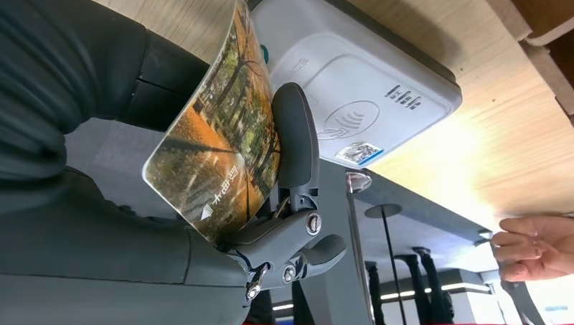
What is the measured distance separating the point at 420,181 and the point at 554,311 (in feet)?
17.954

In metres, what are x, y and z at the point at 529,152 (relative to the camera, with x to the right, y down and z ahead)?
(0.212, -0.009, 0.272)

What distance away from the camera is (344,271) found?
46.50 inches

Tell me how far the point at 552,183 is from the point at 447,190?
0.109 meters

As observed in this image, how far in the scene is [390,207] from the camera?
2380 mm

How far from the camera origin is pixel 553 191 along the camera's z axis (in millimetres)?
344

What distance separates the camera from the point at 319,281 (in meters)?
1.119

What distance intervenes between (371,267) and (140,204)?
3.015m

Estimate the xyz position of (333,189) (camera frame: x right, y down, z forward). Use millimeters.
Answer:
(204, 115, 1351)

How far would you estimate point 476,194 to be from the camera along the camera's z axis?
1.115 feet

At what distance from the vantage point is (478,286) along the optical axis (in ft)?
16.508

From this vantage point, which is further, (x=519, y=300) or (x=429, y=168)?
(x=519, y=300)

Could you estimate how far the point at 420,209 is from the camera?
8.115 feet

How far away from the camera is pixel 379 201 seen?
226.2cm

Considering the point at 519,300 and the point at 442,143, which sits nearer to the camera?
the point at 442,143

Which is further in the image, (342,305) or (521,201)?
(342,305)

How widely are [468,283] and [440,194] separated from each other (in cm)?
563.5
